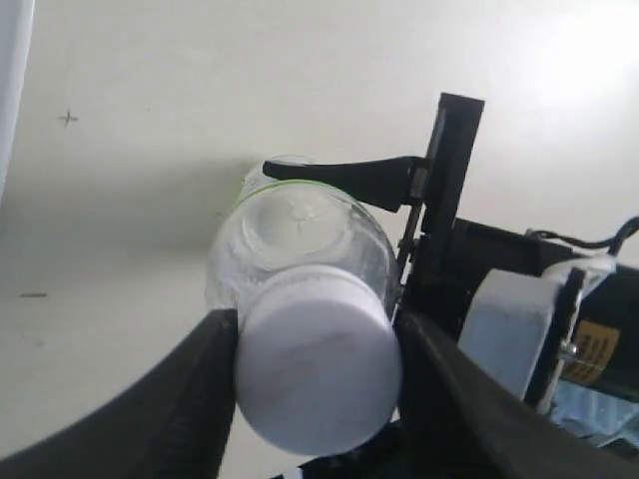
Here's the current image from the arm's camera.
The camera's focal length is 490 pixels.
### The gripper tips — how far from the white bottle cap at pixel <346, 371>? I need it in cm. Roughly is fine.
about 3 cm

